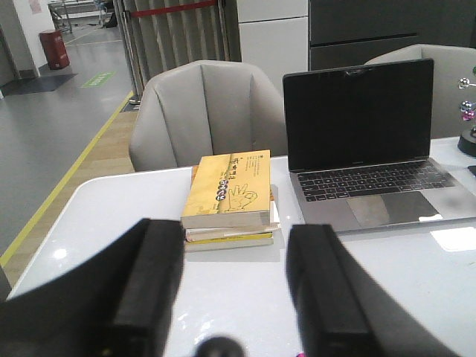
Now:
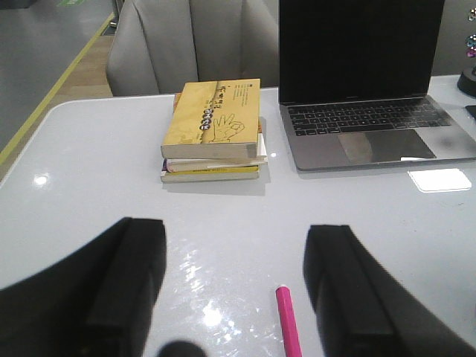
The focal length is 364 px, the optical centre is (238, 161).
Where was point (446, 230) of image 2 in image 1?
[459, 290]
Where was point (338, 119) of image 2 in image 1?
[345, 184]
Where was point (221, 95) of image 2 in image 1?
[234, 167]
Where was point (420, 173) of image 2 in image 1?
[429, 234]
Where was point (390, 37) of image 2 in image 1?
[387, 107]
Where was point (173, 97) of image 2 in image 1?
[190, 169]
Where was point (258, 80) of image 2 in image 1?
[268, 151]
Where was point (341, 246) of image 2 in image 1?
on the gripper
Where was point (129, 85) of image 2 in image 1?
[149, 159]
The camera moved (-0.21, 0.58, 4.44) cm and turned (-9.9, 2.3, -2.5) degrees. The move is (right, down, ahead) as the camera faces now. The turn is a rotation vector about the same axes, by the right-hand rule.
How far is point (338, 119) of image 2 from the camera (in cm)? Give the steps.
Same point in image 1: (345, 184)
Lens distortion: small
With the camera's turn undone = (345, 184) rotated by (9.9, -2.3, 2.5) degrees = (330, 125)
Shift in x = 330 - 338 = -8 px, too small to triangulate
Depth ≈ 67.8 cm
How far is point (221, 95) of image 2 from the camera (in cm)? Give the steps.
Same point in image 1: (234, 167)
Lens distortion: small
With the camera's turn undone = (234, 167) rotated by (9.9, -2.3, 2.5) degrees = (220, 103)
Shift in y = 103 - 95 = 8 px, too small to triangulate
Depth ≈ 64.9 cm
